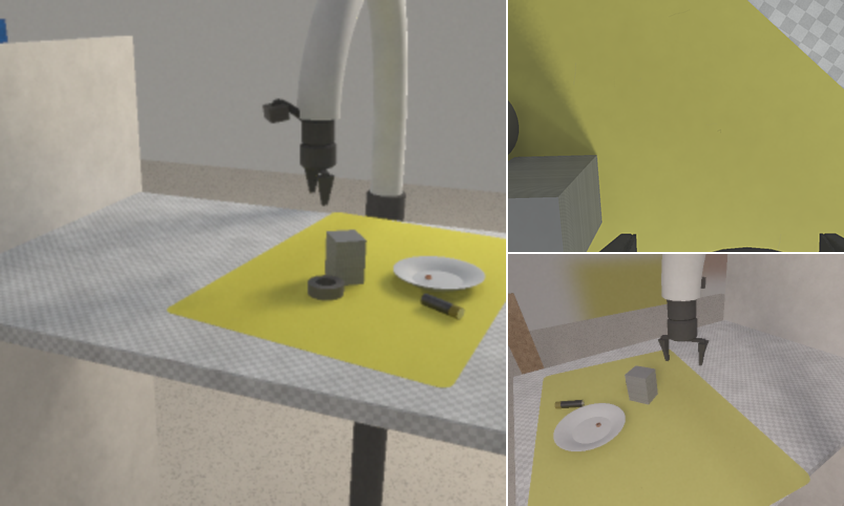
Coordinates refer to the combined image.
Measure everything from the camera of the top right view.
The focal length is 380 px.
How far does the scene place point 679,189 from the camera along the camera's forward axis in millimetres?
261

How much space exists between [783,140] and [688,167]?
0.07 m

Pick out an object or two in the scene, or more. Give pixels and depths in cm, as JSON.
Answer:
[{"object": "block", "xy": [535, 218], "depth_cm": 18.8}]

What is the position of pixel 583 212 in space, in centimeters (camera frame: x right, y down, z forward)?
(-5.4, 5.1, 22.5)

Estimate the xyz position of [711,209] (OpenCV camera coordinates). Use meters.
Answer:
(0.025, 0.058, 0.263)

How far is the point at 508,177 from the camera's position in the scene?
21.9cm

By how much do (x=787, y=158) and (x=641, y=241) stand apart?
0.387 feet

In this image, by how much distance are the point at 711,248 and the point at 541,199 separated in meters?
0.13

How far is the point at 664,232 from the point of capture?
0.27m

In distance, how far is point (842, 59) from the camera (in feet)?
0.78

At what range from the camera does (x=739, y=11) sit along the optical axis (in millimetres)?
236

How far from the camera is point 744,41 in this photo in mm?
239

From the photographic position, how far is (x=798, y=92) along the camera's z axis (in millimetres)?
244

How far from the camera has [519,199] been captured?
18.6 centimetres

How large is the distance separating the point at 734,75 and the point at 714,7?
0.146ft
